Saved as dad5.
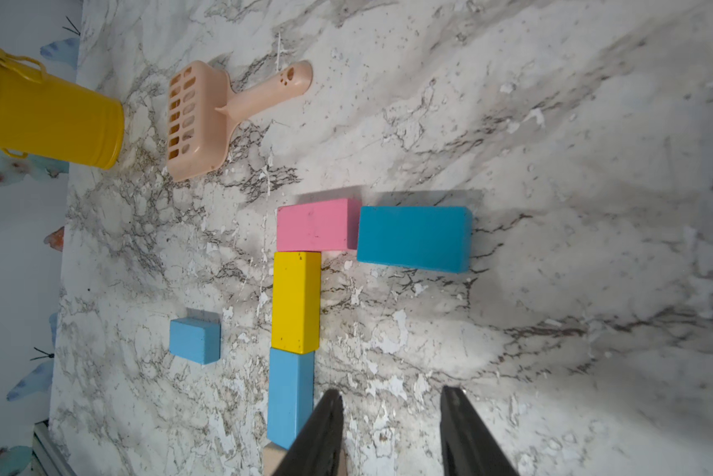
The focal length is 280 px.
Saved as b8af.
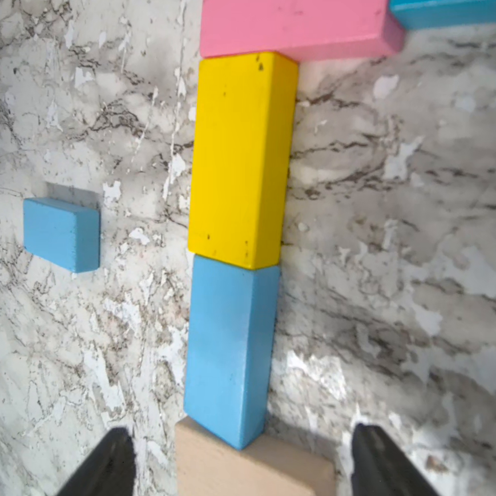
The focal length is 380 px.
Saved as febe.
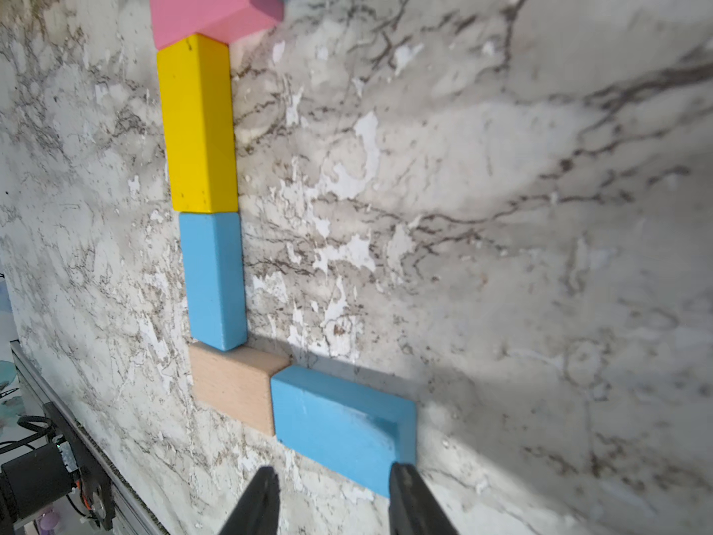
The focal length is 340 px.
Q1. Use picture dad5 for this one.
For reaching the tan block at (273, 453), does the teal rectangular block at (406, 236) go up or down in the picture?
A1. Down.

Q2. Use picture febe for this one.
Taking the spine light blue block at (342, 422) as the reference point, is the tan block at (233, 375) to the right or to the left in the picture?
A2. Left.

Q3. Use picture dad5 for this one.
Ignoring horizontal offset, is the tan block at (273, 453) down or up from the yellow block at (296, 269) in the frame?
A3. Down.

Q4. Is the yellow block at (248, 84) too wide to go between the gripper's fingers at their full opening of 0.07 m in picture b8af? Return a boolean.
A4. False

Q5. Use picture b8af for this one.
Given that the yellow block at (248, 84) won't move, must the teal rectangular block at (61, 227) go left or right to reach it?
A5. Right.

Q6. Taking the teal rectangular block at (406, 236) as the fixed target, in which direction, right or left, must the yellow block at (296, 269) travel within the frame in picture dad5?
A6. Right.

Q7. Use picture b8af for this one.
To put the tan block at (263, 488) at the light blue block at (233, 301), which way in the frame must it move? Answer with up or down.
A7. Up.

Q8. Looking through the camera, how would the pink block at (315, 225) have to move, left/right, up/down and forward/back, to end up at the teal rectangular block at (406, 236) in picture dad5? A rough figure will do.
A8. Right: 0.05 m; down: 0.01 m; back: 0.03 m.

